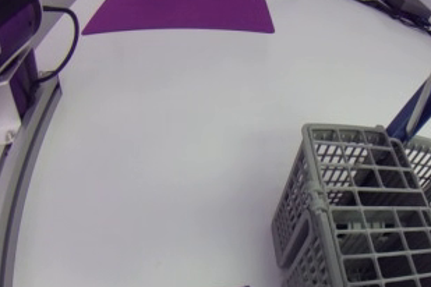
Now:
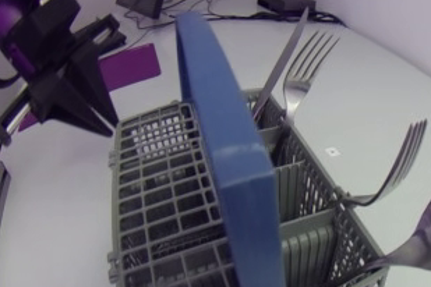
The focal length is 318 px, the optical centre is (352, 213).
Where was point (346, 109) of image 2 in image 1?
out of view
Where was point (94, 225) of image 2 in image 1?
[185, 215]
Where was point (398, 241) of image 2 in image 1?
out of view
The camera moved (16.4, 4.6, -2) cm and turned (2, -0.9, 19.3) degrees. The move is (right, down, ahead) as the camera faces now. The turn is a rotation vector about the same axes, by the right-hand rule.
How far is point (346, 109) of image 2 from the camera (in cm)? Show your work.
Same point in image 1: out of view, so can't triangulate
Depth ≈ 50.8 cm
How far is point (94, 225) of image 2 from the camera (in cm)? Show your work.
Same point in image 1: (185, 215)
Lens distortion: too large to triangulate
Depth ≈ 27.6 cm
